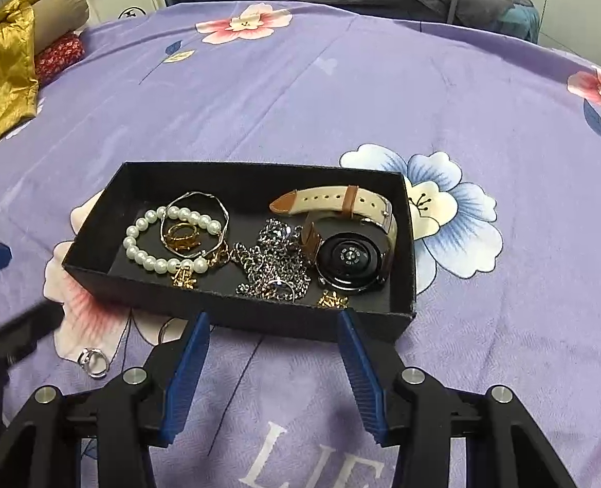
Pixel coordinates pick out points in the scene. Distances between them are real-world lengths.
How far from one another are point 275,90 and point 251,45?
152 mm

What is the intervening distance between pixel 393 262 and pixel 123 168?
199 mm

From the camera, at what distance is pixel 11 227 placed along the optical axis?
0.737 ft

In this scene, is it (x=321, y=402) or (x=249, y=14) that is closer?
(x=321, y=402)

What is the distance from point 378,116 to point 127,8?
1144mm

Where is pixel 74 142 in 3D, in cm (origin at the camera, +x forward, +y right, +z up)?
(29.4, -26.8, 12.2)

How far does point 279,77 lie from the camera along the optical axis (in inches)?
13.11

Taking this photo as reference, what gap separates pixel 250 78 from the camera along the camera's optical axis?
1.102 ft

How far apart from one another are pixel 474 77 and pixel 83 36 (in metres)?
0.877

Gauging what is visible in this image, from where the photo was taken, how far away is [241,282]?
194 mm

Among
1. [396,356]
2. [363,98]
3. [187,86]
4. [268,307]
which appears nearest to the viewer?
[396,356]

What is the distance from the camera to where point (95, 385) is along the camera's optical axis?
6.08 inches

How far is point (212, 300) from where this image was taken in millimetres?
147

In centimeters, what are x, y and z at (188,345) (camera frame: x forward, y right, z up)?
(9.3, -3.5, -3.3)

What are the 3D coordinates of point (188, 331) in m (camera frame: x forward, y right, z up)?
(0.101, -0.038, -0.031)

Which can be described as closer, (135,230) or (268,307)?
(268,307)

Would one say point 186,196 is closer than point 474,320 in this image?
No

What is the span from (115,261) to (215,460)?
0.153 metres

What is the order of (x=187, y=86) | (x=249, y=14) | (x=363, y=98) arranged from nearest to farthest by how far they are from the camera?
(x=363, y=98)
(x=187, y=86)
(x=249, y=14)

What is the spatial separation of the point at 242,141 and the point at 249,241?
0.113m

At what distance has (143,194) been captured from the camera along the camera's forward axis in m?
0.225

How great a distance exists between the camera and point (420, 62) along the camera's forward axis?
33.5 centimetres

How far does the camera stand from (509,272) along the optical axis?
6.98 inches
